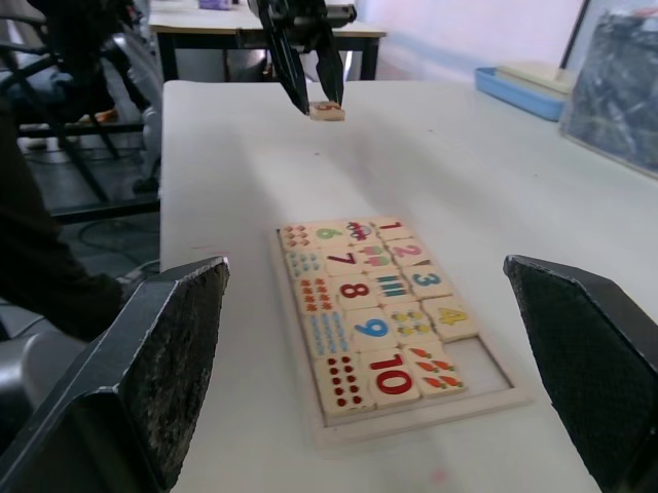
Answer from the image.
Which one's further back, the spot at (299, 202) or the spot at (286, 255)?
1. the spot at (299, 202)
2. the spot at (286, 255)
1
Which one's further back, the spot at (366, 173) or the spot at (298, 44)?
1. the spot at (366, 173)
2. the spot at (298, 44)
1
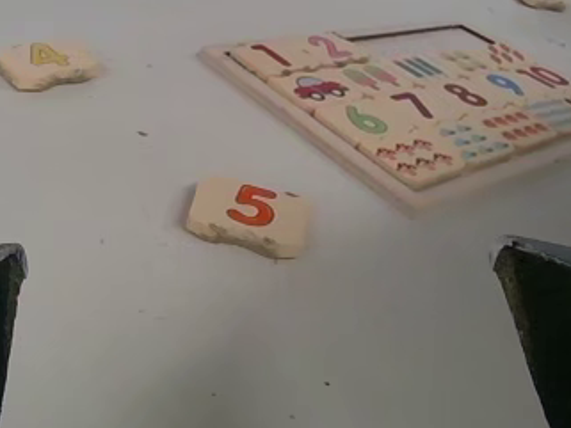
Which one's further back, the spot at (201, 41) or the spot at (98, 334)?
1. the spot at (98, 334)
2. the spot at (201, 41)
2
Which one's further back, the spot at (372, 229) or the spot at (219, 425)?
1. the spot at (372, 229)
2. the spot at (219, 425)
1
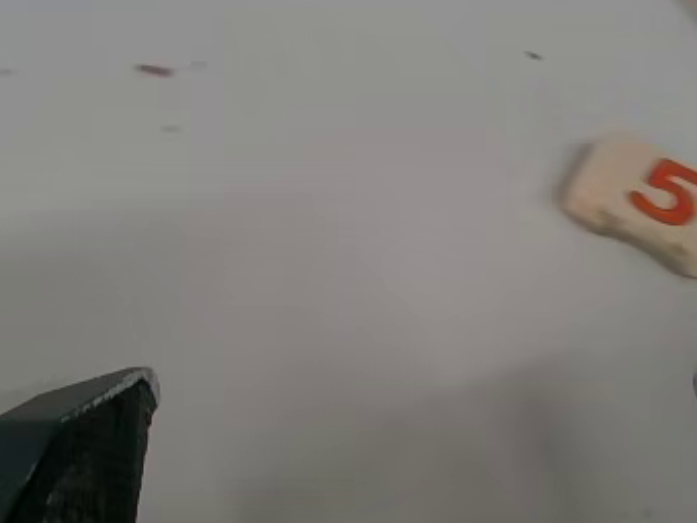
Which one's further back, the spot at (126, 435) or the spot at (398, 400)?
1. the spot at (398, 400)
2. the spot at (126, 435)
1
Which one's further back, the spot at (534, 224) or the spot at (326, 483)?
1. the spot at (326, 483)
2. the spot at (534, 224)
2
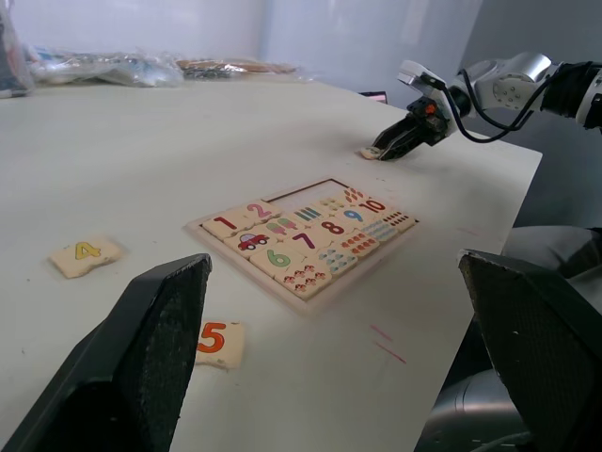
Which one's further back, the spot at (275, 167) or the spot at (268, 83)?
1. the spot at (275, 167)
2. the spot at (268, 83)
2
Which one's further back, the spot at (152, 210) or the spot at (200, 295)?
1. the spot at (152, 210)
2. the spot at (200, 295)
1
